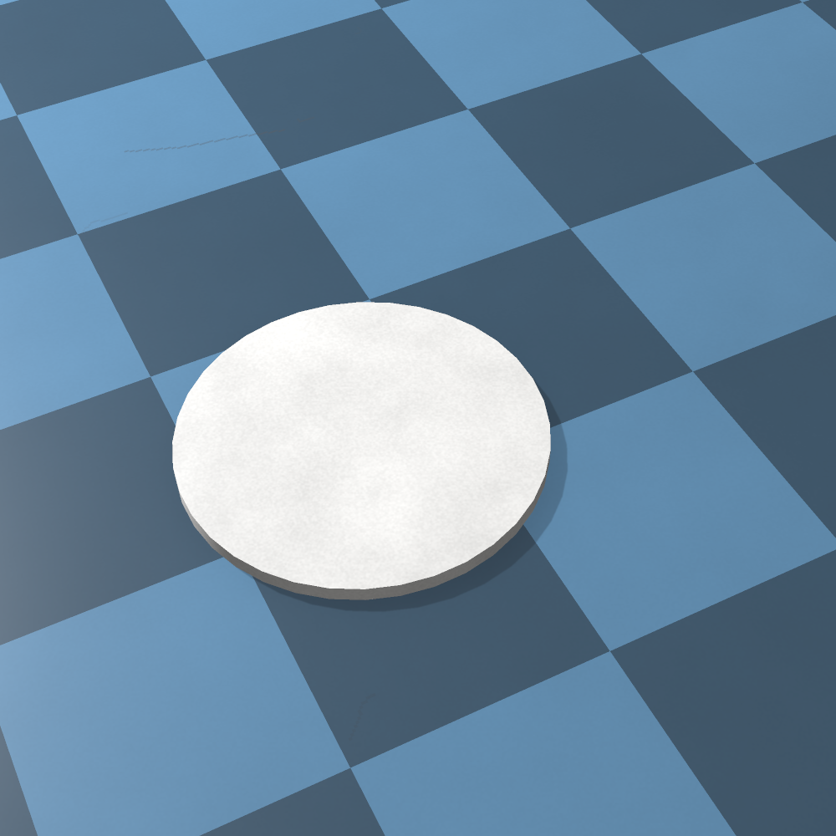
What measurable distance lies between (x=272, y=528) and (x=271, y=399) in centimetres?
3.9

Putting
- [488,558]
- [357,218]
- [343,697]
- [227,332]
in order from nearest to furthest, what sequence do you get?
[343,697] < [488,558] < [227,332] < [357,218]

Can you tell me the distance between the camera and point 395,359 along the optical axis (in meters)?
0.355

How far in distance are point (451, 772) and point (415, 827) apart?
0.044 ft

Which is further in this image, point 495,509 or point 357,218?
point 357,218

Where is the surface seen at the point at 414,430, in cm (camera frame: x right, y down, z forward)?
(-0.1, 0.3, 34.0)

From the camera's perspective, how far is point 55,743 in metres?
0.292

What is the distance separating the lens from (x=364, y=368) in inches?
13.91

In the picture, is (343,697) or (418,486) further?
(418,486)

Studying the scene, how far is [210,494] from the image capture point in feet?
1.078

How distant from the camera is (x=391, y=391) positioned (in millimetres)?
348

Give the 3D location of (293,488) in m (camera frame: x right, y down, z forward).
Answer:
(-0.028, 0.016, 0.329)

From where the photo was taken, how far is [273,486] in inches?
12.97

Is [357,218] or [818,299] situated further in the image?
[357,218]

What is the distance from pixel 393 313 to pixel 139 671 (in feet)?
0.371

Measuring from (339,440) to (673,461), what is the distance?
7.7 cm

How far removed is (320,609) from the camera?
0.312 m

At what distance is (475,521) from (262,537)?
0.047m

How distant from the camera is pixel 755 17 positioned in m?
0.455

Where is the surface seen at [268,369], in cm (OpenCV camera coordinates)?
(-3.6, -1.2, 35.4)

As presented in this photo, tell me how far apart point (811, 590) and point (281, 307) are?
0.149 meters

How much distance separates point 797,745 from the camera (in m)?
0.289

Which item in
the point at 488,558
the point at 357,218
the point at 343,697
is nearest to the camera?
the point at 343,697
